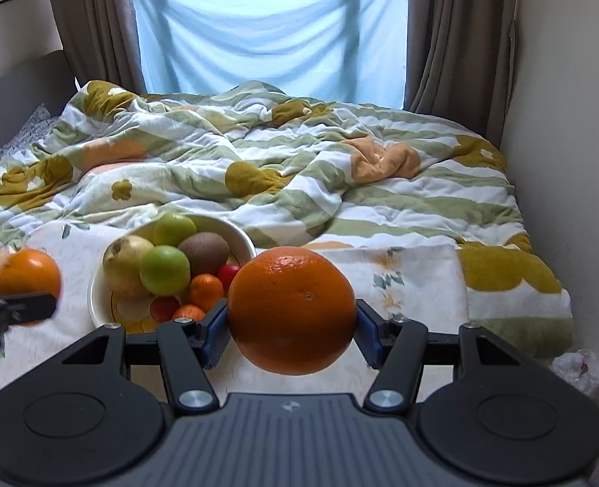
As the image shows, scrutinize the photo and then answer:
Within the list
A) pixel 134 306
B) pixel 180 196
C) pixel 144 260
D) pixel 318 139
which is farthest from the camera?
pixel 318 139

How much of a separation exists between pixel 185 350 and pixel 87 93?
132.2 cm

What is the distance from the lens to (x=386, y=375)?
6.8 cm

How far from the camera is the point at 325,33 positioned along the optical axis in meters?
1.202

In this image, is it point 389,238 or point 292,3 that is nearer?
point 389,238

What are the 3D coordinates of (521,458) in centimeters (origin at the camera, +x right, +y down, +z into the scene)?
(3.7, 3.6, 3.5)

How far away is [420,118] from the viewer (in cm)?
108.6

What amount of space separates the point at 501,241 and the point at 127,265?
70.2 cm

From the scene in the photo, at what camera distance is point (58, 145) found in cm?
91.2

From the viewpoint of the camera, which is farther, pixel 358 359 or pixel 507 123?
pixel 507 123

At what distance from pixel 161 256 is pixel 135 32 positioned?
4.783 ft

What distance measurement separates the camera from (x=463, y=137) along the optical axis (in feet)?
3.160

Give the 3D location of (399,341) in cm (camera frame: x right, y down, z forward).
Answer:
(2.8, 2.8, 8.6)

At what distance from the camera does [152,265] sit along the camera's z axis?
28.8cm

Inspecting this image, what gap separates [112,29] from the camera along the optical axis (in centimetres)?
108.1

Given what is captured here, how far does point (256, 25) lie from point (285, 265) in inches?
58.55

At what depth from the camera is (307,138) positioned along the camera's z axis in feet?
3.156

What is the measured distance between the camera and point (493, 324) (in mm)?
431

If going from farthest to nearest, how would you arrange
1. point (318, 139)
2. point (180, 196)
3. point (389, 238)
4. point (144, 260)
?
point (318, 139), point (180, 196), point (389, 238), point (144, 260)

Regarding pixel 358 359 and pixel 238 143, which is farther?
pixel 238 143

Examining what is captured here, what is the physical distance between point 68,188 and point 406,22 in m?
1.474

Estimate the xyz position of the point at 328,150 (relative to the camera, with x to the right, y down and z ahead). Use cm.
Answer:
(7.6, -24.3, 82.3)

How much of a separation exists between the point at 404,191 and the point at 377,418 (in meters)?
0.794
